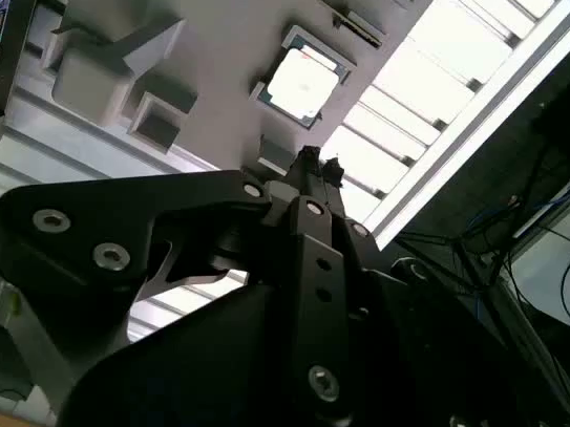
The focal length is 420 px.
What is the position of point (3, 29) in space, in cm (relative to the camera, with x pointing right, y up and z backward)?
(-20.1, 13.1, -29.0)

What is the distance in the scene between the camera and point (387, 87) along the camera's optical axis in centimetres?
33.1

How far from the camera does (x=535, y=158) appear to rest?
127.8 cm

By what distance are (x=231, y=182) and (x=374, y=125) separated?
25.9 centimetres

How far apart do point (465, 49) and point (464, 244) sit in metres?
1.167

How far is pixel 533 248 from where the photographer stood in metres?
1.298

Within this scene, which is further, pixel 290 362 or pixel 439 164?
pixel 439 164

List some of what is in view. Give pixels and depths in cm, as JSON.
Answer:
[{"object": "plate", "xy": [209, 11], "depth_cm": 29.4}, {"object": "cpu", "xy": [303, 87], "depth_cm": 31.0}]

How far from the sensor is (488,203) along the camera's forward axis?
1364 mm

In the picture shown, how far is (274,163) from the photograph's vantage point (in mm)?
319

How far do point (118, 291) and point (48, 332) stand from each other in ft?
0.041

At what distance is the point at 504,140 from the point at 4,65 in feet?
4.234

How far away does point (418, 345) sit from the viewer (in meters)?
0.082

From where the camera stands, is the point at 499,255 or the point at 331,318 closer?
the point at 331,318

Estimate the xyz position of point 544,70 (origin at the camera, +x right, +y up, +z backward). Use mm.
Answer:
(202, 111, -322)

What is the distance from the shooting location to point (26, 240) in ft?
0.223

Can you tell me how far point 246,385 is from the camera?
6.6cm
